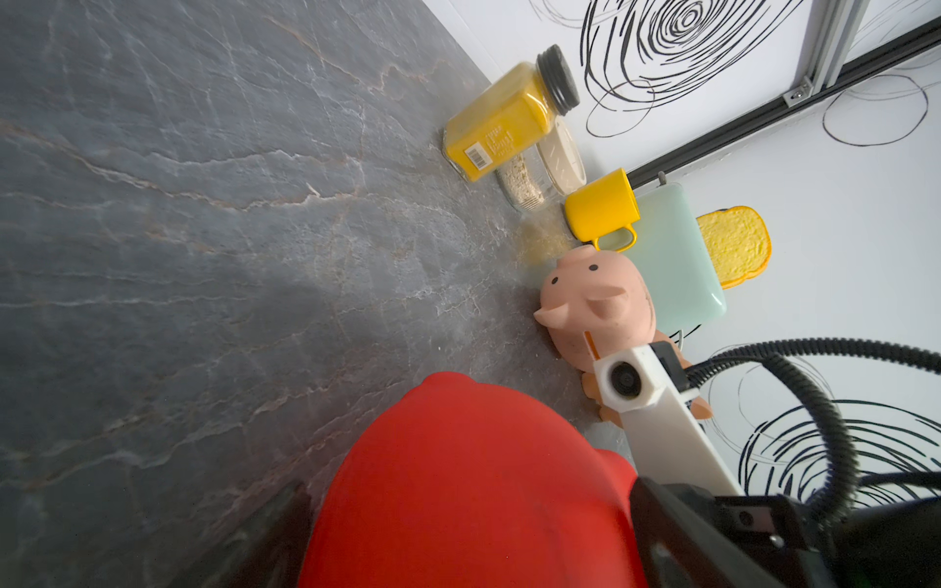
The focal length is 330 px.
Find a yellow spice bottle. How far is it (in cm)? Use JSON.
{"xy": [511, 115], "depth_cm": 24.5}
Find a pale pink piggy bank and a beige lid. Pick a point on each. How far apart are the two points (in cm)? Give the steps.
Pale pink piggy bank: at (596, 313), depth ≈ 28.4 cm
Beige lid: at (560, 156), depth ≈ 31.8 cm
Offset in the image plane ≈ 14.2 cm
Depth offset = 31.8 - 28.4 = 3.4 cm
Total distance = sqrt(offset in the image plane^2 + depth offset^2) = sqrt(14.2^2 + 3.4^2) = 14.6 cm
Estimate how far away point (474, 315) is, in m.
0.247
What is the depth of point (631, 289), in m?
0.286
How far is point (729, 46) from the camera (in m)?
0.513
